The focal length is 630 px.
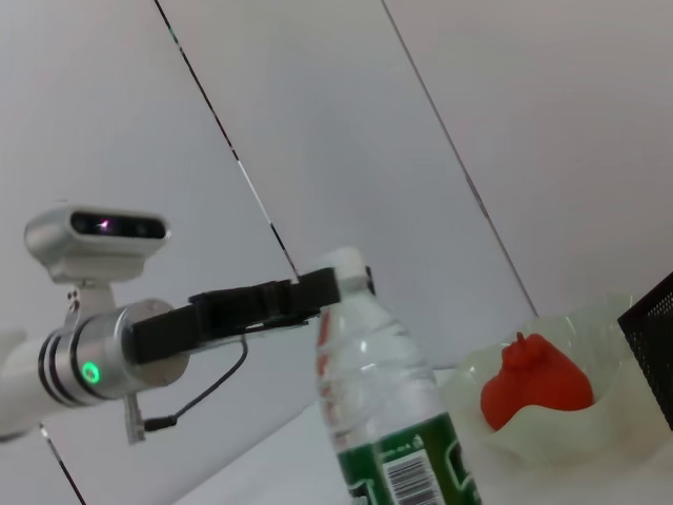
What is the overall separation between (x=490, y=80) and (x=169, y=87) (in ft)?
1.666

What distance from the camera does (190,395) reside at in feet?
2.904

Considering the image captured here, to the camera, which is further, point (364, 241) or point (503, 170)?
point (364, 241)

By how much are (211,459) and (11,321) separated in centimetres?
31.7

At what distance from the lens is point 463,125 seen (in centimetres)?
64.2

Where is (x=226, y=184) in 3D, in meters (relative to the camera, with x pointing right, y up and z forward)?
(-0.173, 0.103, 0.944)

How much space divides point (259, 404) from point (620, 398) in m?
0.598

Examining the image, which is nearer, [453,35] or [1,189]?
[453,35]

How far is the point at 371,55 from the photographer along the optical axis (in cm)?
69.2

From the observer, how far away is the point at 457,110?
640 millimetres

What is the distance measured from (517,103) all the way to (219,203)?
49.3 centimetres

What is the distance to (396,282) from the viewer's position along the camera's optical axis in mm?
817

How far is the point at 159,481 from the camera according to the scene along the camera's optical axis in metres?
0.852

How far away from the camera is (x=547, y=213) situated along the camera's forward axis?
61.2 centimetres

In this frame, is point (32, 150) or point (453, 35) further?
point (32, 150)

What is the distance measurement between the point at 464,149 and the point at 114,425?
1.864 feet

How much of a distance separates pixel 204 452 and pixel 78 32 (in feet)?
1.963

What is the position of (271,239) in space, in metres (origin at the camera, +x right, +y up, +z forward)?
(-0.109, 0.022, 0.965)

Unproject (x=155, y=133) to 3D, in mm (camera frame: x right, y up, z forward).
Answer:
(-266, 171, 905)

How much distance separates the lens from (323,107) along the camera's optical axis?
784mm

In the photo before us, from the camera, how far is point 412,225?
75.3 cm
